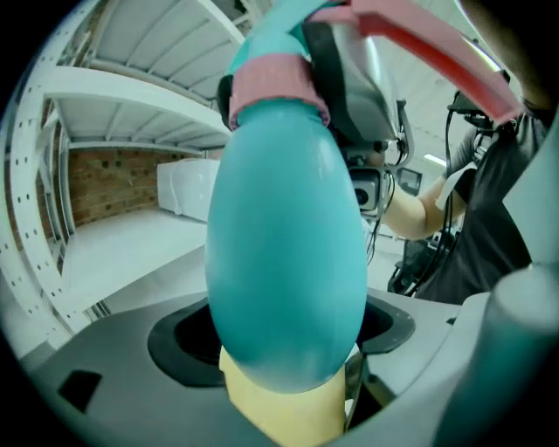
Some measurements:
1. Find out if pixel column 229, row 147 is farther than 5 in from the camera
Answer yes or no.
No.
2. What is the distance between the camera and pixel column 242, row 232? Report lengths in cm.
5.2 cm.
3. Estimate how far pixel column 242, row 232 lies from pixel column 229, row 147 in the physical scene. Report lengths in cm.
5.1 cm.
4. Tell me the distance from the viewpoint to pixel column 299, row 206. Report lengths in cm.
5.0 cm.
